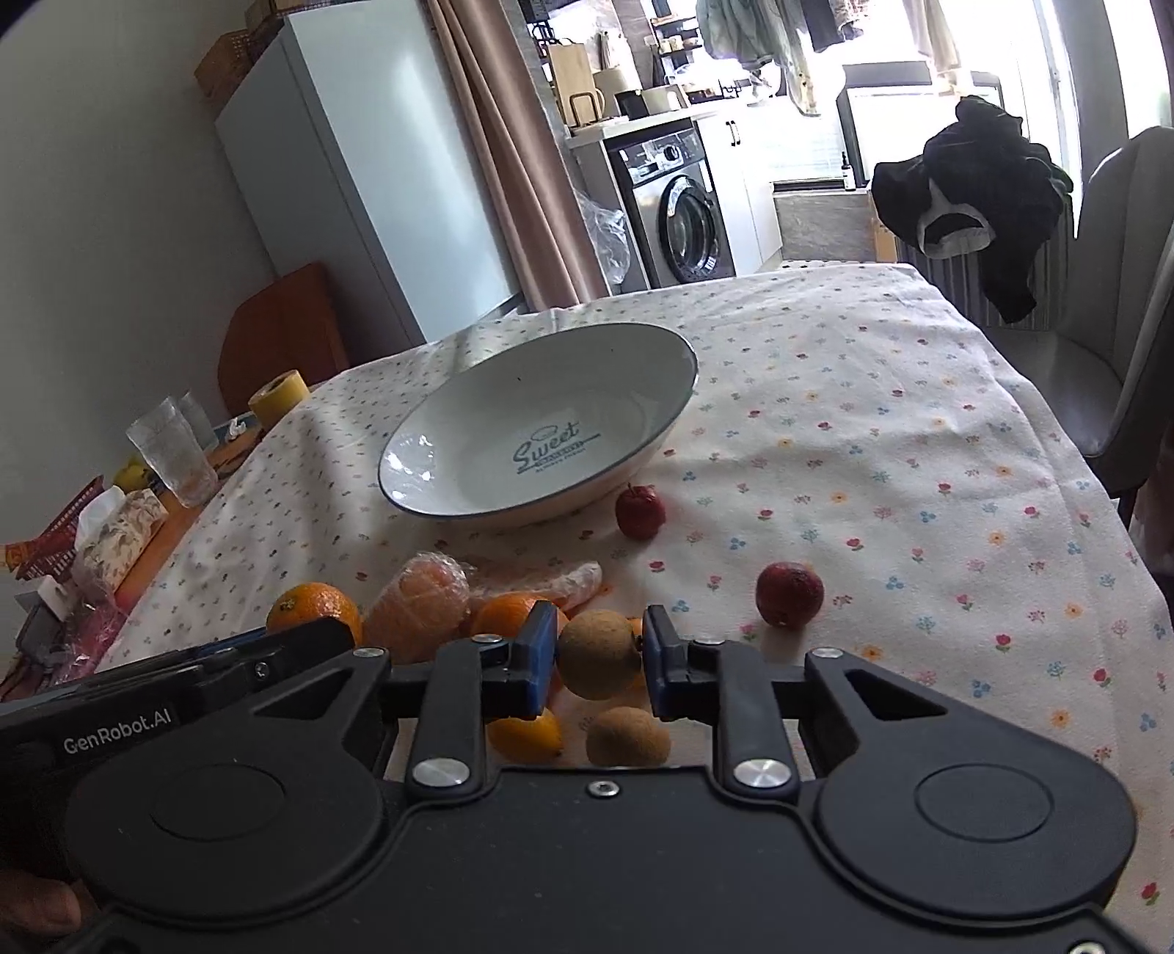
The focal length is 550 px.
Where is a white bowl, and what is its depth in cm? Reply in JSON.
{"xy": [552, 422], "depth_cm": 36.4}
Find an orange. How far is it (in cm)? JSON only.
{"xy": [519, 740], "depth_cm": 17.5}
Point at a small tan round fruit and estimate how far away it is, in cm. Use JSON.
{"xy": [621, 737], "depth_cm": 16.3}
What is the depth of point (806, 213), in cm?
234.1
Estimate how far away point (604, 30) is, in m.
2.004
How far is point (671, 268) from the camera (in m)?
1.761
